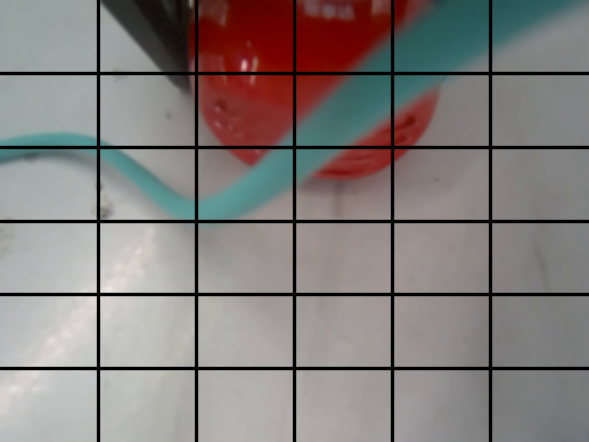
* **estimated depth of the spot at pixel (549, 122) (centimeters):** 10.1
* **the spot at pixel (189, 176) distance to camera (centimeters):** 8.7
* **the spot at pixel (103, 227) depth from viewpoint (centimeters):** 8.0
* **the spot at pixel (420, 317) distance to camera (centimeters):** 7.4
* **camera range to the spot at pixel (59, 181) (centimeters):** 8.5
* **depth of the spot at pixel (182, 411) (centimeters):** 6.4
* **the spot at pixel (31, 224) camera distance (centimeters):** 8.0
